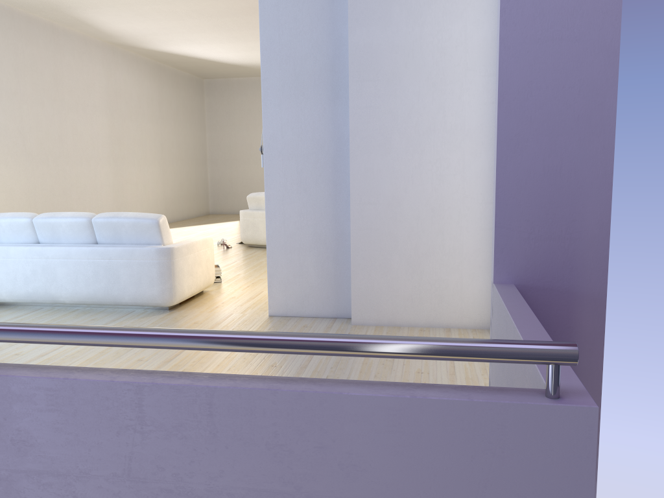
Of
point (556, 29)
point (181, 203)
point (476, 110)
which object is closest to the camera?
point (556, 29)

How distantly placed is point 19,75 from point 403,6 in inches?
266

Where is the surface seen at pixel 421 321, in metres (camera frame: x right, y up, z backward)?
(0.68, -0.55, -4.38)

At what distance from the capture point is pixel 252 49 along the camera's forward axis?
454 inches

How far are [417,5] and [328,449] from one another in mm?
3649

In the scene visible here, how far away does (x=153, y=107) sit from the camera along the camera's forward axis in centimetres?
1249

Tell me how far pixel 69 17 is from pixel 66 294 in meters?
5.77

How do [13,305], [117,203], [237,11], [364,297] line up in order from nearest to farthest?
1. [364,297]
2. [13,305]
3. [237,11]
4. [117,203]

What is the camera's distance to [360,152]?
4.28 metres

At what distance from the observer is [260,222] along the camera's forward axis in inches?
344

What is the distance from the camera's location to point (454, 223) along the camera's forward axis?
4.24 metres

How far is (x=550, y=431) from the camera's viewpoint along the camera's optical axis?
109cm

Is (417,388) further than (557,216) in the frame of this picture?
No

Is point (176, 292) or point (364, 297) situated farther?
point (176, 292)

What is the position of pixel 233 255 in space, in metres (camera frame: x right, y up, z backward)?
(-1.39, -0.10, -8.15)

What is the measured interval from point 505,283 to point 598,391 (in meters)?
0.54

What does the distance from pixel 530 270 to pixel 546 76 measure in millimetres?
699

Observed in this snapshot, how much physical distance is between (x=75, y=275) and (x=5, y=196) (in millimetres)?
4081

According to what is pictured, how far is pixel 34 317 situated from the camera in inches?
192

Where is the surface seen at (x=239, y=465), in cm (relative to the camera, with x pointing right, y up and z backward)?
(-19, -45, -121)

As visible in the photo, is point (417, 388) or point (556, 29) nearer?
point (417, 388)

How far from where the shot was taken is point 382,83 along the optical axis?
4.19 metres

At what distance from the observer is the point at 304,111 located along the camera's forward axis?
14.8ft
